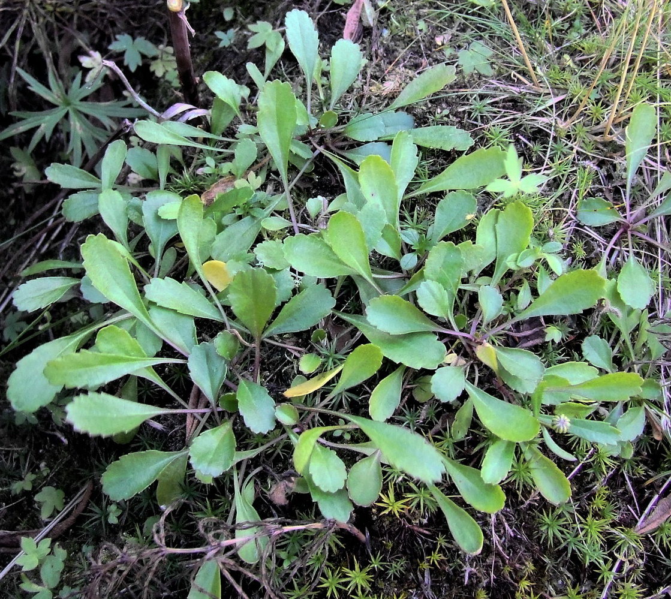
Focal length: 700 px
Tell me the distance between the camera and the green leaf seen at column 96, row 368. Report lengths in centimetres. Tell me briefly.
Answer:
26.5 cm.
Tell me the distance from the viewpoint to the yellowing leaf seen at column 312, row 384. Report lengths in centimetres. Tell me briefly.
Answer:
27.0 cm, roughly.
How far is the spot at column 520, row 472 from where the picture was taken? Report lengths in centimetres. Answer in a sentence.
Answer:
It's about 27.4 cm away.
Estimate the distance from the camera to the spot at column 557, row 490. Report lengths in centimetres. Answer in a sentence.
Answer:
Its depth is about 26.6 cm.
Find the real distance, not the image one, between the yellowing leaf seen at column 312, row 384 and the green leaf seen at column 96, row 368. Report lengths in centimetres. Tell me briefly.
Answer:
Approximately 8.2 cm.
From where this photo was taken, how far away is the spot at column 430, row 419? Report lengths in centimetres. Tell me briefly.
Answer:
Roughly 28.4 cm.
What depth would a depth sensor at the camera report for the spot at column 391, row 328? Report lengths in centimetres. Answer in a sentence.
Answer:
The spot at column 391, row 328 sits about 27.4 cm away.
